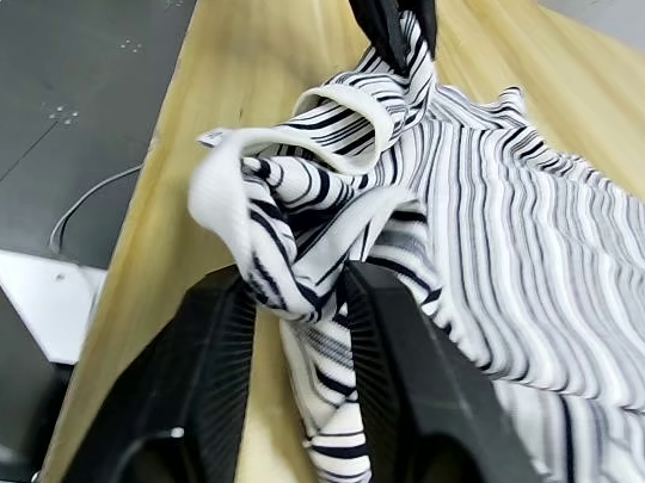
the spot at pixel [474, 307] z distance from camera:
6.2 in.
nearer of the spot at pixel [449, 4] and the spot at pixel [183, 329]:
The spot at pixel [183, 329].
range to the spot at pixel [452, 171]:
8.5 in.
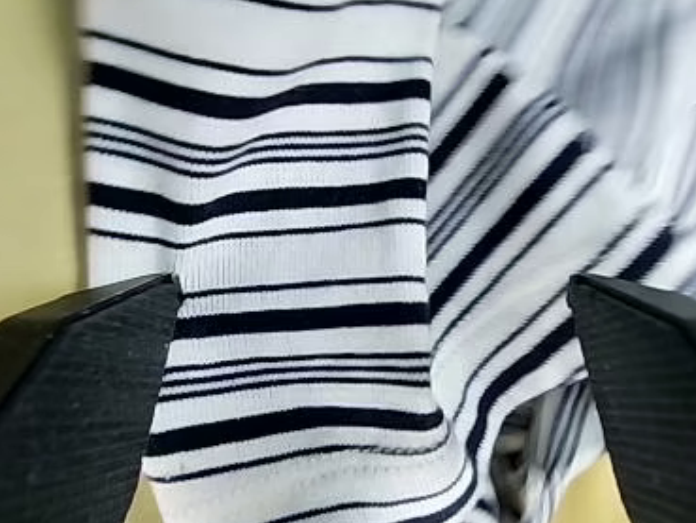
the spot at pixel [93, 144] z distance from camera:
3.8 in.
nearer of the spot at pixel [538, 312] and the spot at pixel [48, 382]:
The spot at pixel [48, 382].
range to the spot at pixel [121, 423]:
3.2 in.
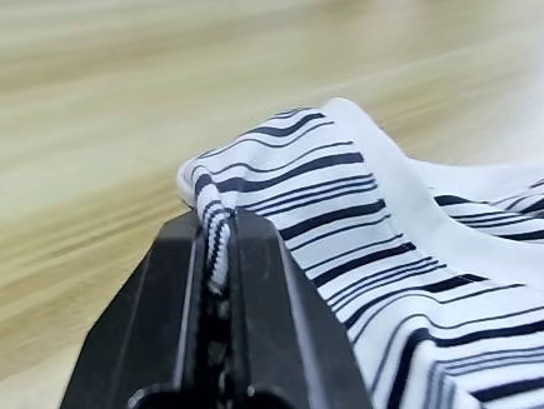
the spot at pixel [430, 320] z distance from camera:
3.8 in.
nearer of the spot at pixel [445, 308] and the spot at pixel [196, 247]:
The spot at pixel [196, 247].
range to the spot at pixel [400, 199]:
4.8 in.
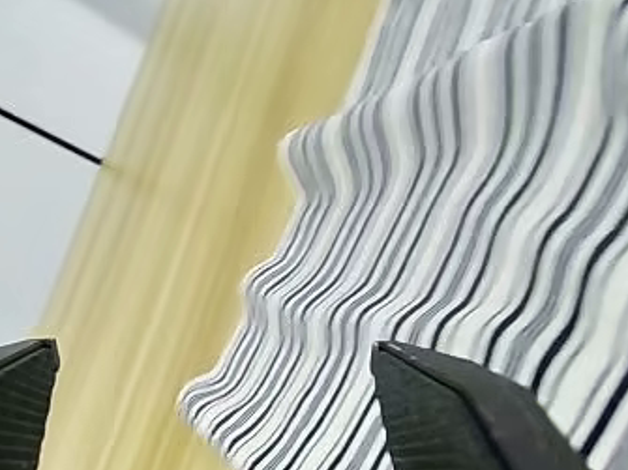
the spot at pixel [598, 81] z distance from camera:
8.0 in.
nearer of the spot at pixel [265, 156] and the spot at pixel [493, 263]:
The spot at pixel [493, 263].
range to the spot at pixel [428, 306]:
8.4 in.
